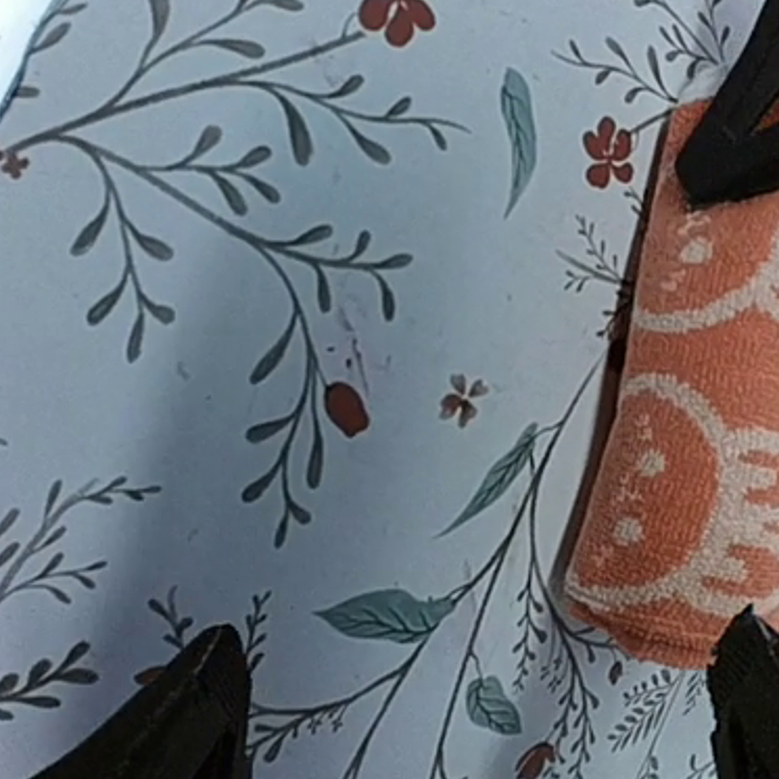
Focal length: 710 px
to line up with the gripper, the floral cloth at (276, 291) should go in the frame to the right.
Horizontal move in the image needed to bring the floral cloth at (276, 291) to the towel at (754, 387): right.
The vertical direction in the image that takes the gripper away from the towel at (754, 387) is down.
